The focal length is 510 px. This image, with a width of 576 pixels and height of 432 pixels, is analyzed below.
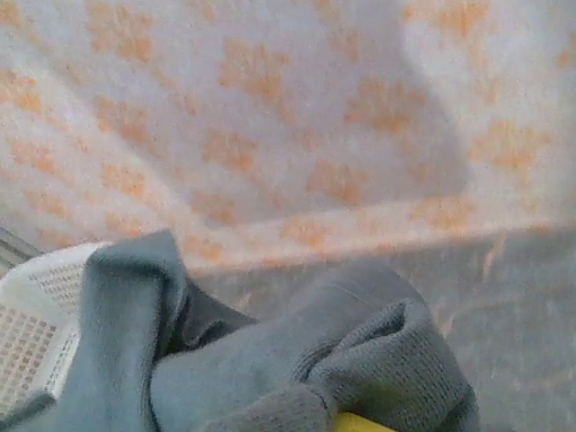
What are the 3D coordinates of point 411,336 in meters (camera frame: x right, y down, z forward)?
(0.021, 0.020, 0.085)

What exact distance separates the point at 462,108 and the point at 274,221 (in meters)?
0.23

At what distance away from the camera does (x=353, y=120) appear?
0.38 metres

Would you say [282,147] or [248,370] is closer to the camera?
[248,370]

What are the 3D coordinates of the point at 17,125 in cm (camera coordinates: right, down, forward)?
(-25.0, -8.3, 48.9)

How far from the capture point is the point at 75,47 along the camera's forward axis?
38.7 centimetres

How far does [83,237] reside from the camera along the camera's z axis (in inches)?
25.81

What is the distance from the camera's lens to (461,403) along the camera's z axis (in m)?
0.09

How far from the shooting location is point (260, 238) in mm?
546

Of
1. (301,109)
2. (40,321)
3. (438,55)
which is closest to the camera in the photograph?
(438,55)

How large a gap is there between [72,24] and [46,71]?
0.07 m

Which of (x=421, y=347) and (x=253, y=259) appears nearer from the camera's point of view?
(x=421, y=347)

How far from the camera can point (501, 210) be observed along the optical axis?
0.41 m

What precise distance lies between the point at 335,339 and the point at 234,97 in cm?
32.1

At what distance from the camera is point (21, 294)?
0.70 m

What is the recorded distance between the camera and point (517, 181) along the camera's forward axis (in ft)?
1.26

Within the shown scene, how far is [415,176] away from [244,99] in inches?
5.74

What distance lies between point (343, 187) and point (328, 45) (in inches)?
5.58

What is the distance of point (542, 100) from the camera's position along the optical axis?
320 millimetres

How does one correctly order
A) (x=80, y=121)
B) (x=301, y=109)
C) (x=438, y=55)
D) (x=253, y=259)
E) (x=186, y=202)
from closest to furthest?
(x=438, y=55) < (x=301, y=109) < (x=80, y=121) < (x=186, y=202) < (x=253, y=259)

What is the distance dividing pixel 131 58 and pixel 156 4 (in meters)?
0.06

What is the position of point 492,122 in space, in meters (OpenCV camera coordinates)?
(0.139, -0.063, 0.345)

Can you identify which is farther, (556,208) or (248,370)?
(556,208)
